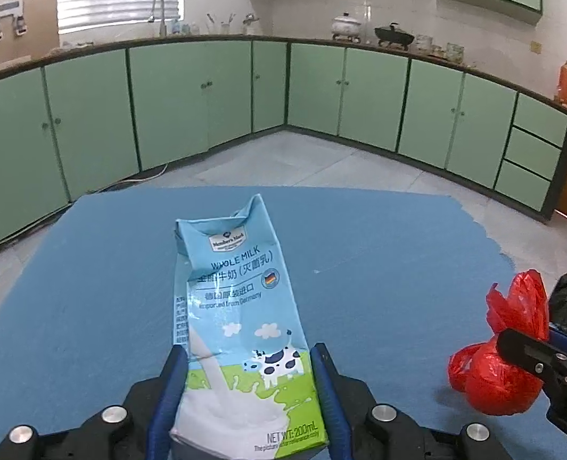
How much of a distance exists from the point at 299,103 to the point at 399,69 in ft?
2.700

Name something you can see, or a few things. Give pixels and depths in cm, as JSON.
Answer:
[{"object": "blue tablecloth", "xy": [88, 310], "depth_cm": 23.3}, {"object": "red bag", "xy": [498, 362], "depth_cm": 15.2}]

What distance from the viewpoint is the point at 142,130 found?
149.1cm

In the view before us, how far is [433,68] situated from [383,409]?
2.131 metres

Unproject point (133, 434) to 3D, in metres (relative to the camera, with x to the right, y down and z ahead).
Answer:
(-0.037, 0.051, 0.063)

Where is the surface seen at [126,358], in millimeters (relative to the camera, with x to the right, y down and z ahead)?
(-111, 90, 199)

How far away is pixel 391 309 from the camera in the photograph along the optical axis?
26.4 centimetres

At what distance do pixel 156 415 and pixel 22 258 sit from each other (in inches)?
54.56

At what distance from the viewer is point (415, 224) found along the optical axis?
1.265 ft

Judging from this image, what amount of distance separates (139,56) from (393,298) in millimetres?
1568

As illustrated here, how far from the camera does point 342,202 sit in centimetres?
41.9

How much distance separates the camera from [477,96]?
1.600 meters

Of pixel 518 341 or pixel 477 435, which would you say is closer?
pixel 477 435

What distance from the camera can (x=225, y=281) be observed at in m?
0.140

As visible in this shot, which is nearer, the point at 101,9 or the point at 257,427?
the point at 257,427

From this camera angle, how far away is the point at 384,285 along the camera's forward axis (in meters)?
0.290

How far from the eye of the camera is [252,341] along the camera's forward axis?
12.2 centimetres

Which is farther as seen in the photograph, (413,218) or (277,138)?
(277,138)
